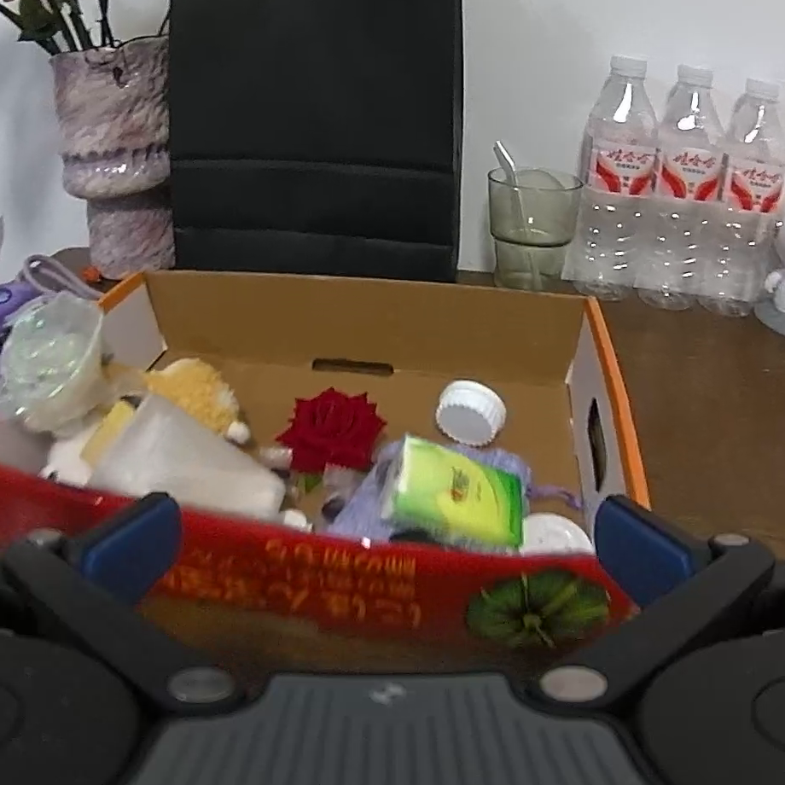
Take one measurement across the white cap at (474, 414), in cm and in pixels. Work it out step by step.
Actual size: about 4.0 cm
Edges: (439, 402), (503, 424)
Apparent size = sqrt((503 - 439)^2 + (424 - 402)^2) = 68 px
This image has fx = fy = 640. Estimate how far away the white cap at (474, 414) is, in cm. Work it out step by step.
Distance from the camera = focal length * actual size / apparent size = 640 * 4.0 / 68 = 37.6 cm
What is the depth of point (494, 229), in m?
0.566
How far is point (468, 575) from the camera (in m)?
0.222
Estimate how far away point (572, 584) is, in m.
0.220
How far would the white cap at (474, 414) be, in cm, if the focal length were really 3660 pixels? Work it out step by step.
Distance from the camera = focal length * actual size / apparent size = 3660 * 4.0 / 68 = 215.3 cm
